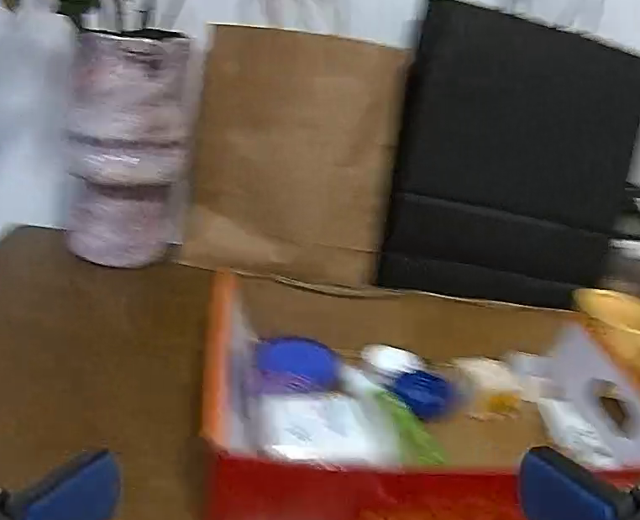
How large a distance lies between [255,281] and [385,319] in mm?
115

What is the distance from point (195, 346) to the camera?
519 mm

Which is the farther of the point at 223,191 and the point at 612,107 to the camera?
the point at 223,191

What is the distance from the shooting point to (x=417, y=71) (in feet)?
1.937

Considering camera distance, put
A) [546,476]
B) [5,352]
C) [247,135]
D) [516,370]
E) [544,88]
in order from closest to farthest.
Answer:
[546,476] < [5,352] < [516,370] < [544,88] < [247,135]

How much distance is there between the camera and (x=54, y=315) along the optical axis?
0.524 metres

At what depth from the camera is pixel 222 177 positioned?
0.655 metres

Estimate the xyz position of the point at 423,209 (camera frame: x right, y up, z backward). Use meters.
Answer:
(0.102, 0.050, -0.615)

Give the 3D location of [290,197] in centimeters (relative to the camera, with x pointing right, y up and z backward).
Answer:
(-3.1, 6.4, -64.4)

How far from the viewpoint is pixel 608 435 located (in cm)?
45.3

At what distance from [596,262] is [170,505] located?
50.3 centimetres

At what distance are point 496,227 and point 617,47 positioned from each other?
0.228 meters

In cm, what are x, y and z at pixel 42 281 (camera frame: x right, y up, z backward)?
(-27.3, -1.8, -57.6)

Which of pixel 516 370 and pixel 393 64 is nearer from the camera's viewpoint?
pixel 516 370

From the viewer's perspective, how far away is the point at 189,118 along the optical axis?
628mm

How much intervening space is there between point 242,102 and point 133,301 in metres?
0.231

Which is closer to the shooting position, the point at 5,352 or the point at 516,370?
the point at 5,352

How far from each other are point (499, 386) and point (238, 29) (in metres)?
0.432

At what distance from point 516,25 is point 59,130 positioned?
0.517 meters

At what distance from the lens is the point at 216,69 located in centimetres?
63.2

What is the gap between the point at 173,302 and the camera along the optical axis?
586 millimetres

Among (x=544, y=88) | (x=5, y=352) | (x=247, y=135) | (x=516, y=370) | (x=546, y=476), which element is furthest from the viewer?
(x=247, y=135)

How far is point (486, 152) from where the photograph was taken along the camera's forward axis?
59.6 centimetres
